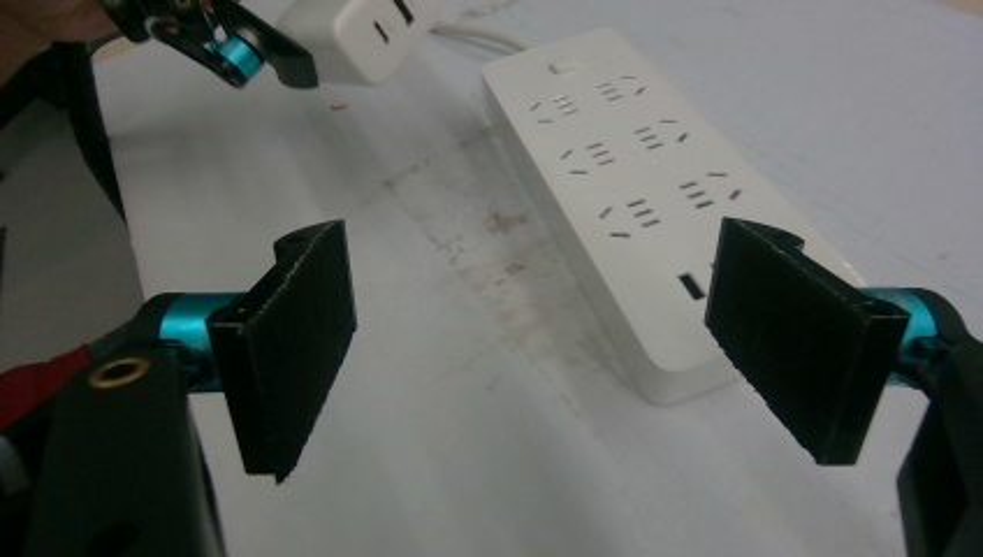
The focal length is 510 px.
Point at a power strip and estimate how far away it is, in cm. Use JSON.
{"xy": [636, 175], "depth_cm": 22.8}
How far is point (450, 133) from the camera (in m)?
0.310
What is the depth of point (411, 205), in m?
0.277
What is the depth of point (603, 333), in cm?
21.6
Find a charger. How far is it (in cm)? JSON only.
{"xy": [360, 35], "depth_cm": 18.6}
